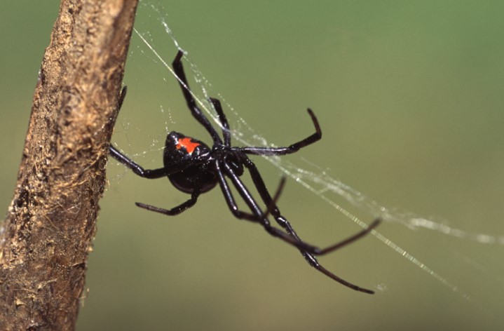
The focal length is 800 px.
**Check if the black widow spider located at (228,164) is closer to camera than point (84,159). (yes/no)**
no

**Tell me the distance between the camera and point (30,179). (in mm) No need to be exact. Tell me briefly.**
Looks like 81 mm.

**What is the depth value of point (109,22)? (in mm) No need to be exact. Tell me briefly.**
76 mm from the camera.

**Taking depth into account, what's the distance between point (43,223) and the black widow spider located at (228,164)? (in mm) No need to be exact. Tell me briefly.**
Close to 28 mm.

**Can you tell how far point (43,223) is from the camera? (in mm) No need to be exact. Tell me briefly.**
Maybe 81 mm.

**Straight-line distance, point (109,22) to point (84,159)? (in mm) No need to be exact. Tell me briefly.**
It's about 14 mm.

